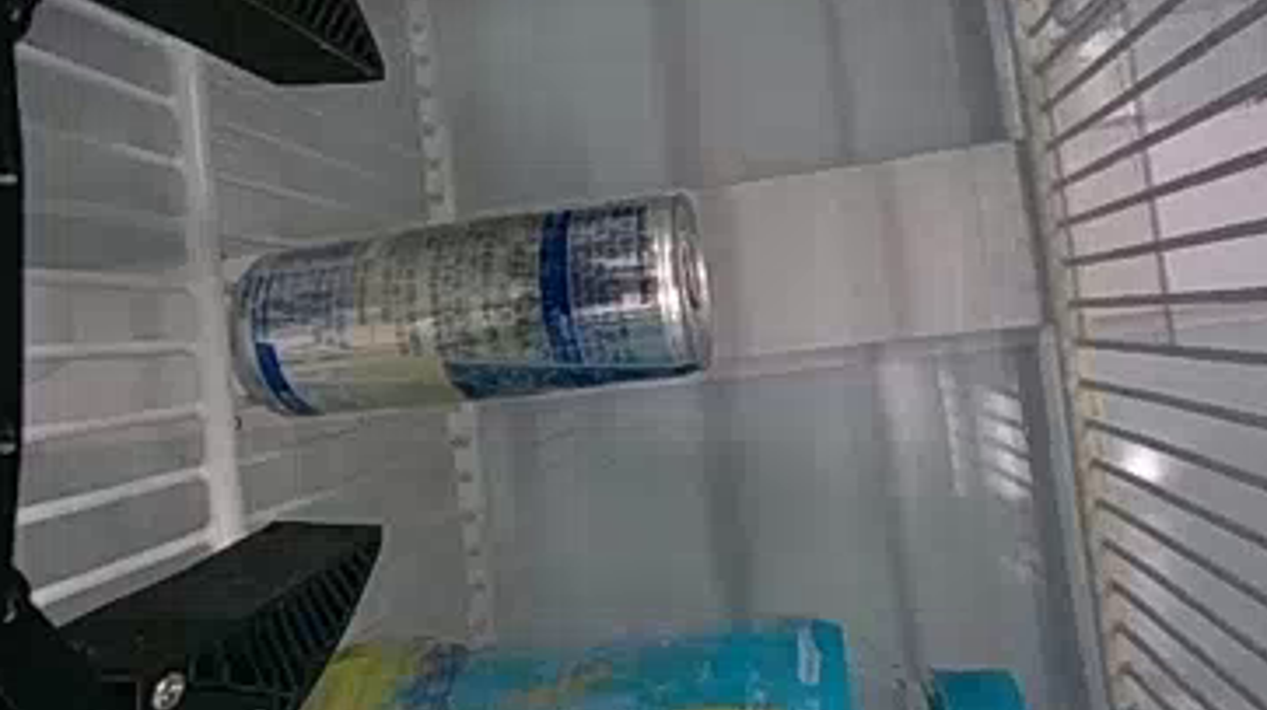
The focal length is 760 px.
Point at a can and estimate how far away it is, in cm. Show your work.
Pixel: (477, 309)
Edges: (458, 223), (479, 396)
Size in the image = sqrt((479 - 458)^2 + (396 - 223)^2) = 174 px
True size ≈ 4.9 cm
Distance from the camera = focal length * true size / size in the image = 760 * 4.9 / 174 = 21.4 cm
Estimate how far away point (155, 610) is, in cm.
11.9
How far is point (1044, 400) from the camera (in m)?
0.353
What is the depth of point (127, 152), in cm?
19.5
